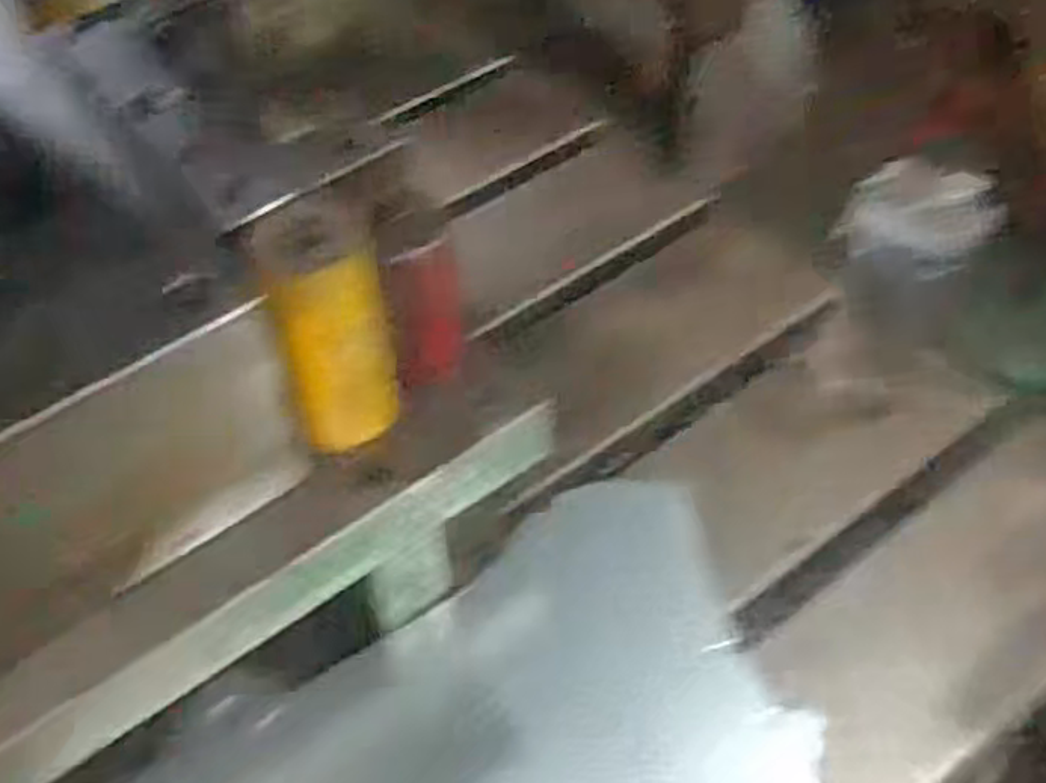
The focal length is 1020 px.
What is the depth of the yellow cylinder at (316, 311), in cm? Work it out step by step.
Edge pixels: (302, 200), (364, 449)
Physical span ~ 11.6 cm
Span in pixels = sqrt((364 - 302)**2 + (449 - 200)**2) = 257 px
Depth = focal length * physical span / span in pixels = 1020 * 11.6 / 257 = 46.0 cm
